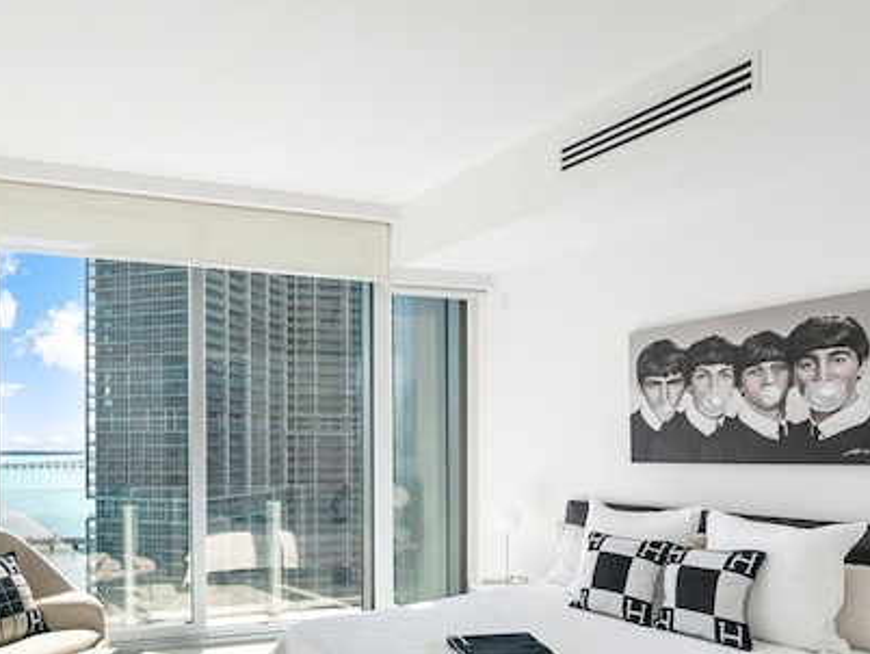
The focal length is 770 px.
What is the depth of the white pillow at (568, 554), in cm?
397.1
